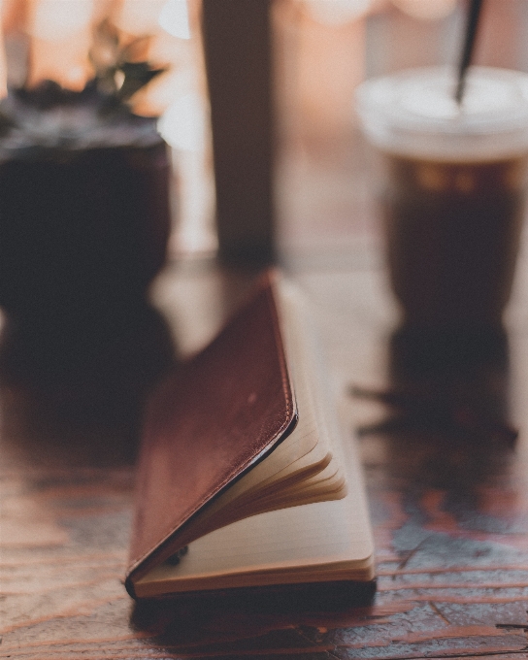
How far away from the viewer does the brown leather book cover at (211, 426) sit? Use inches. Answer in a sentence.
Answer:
The distance from the camera to the brown leather book cover at (211, 426) is 16.7 in.
